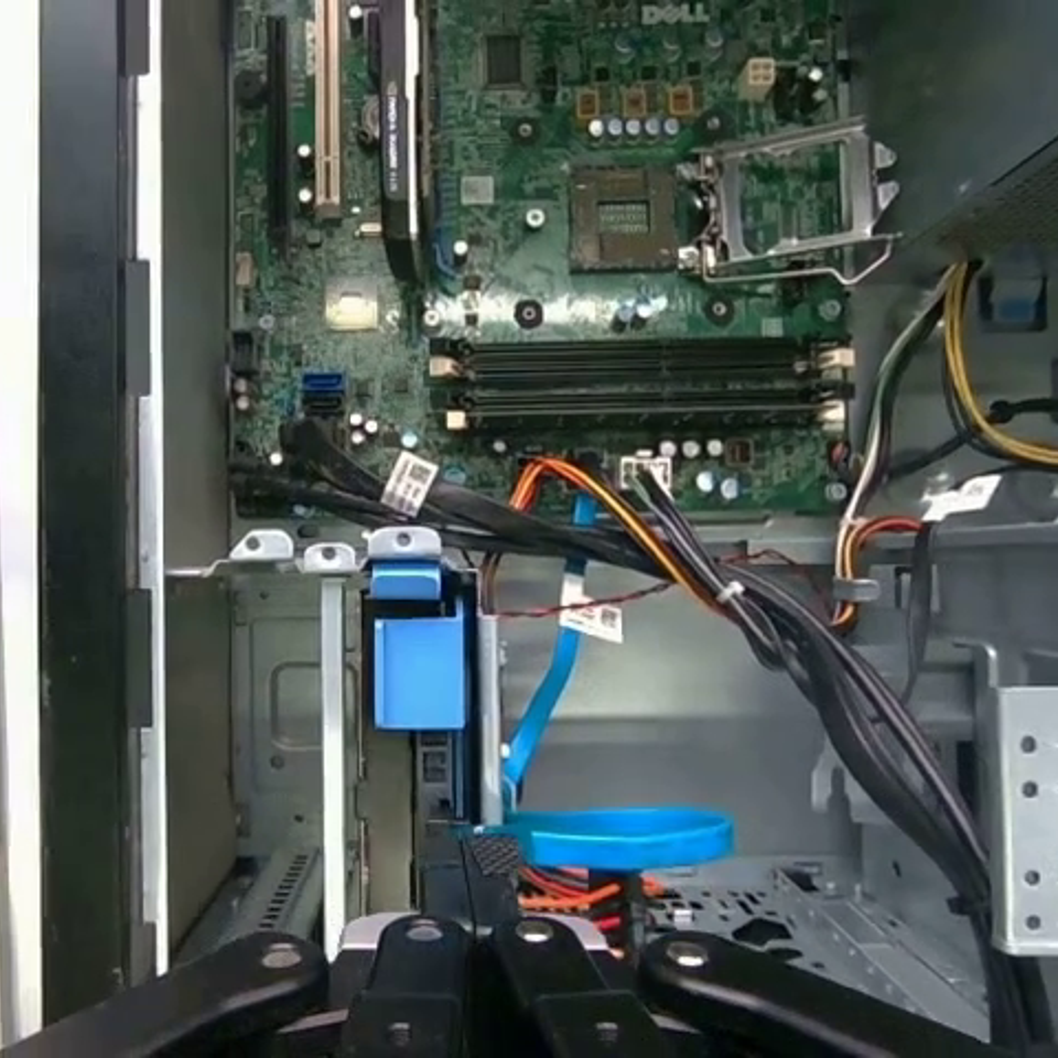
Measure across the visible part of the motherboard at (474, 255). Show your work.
Physical span ≈ 23.4 cm
Endpoints: (235, 254), (837, 259)
Apparent span = √((837 − 235)² + (259 − 254)²) = 602 px
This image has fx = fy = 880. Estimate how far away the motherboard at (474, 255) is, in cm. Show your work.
Distance = focal length × physical span / apparent span = 880 × 23.4 / 602 = 34.2 cm
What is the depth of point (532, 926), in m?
0.119
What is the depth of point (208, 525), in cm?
30.8
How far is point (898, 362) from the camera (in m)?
0.333
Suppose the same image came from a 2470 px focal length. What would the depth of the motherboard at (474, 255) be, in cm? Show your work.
Distance = focal length × physical span / apparent span = 2470 × 23.4 / 602 = 96.0 cm
